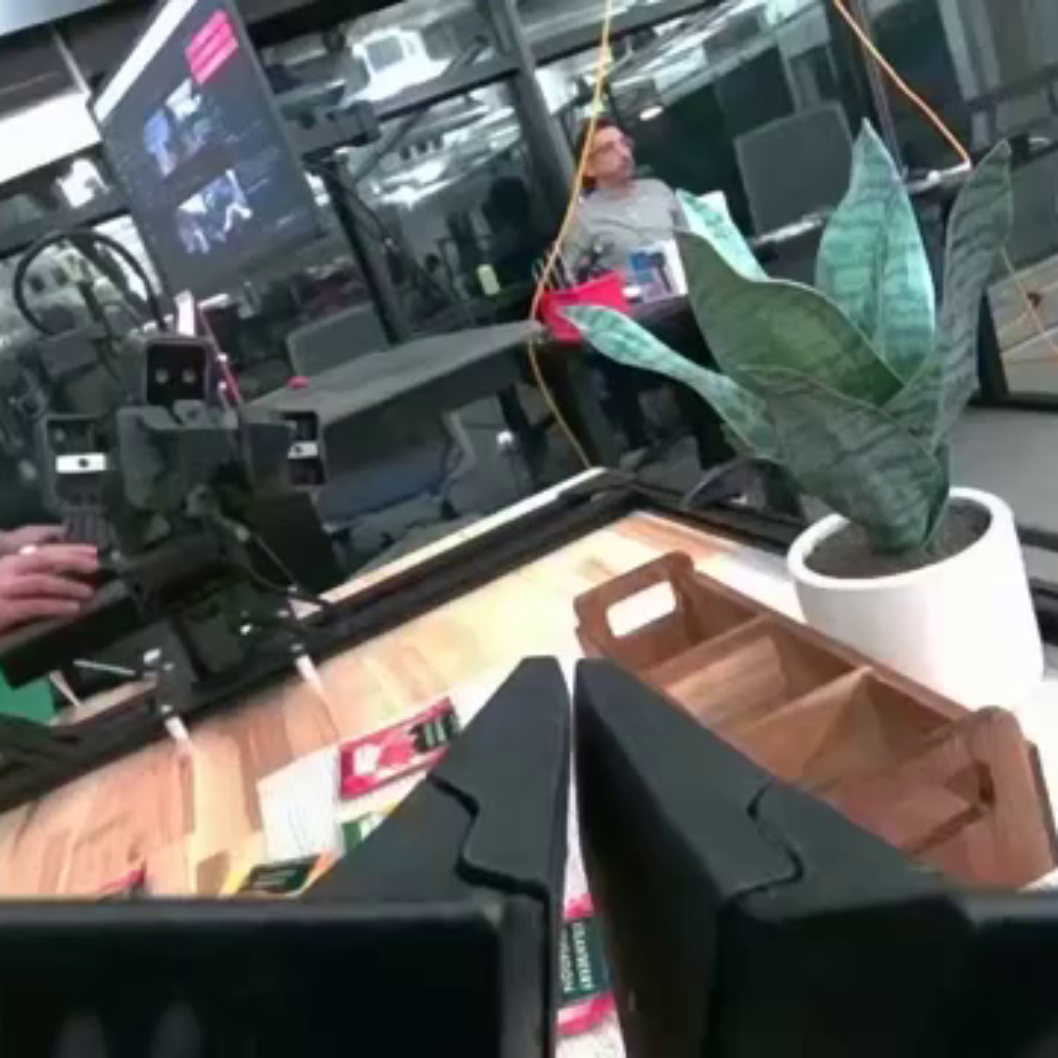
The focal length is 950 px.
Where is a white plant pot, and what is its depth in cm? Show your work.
Pixel: (938, 618)
Edges: (824, 631), (1028, 587)
Size in pixels = sqrt((1028 - 824)^2 + (631 - 587)^2) = 209 px
Actual size ≈ 8.3 cm
Depth = focal length * actual size / size in pixels = 950 * 8.3 / 209 = 37.7 cm
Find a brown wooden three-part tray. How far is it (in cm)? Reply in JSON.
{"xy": [921, 765], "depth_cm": 29.1}
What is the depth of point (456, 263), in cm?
392.4
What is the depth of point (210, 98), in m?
1.17
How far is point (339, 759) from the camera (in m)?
0.58
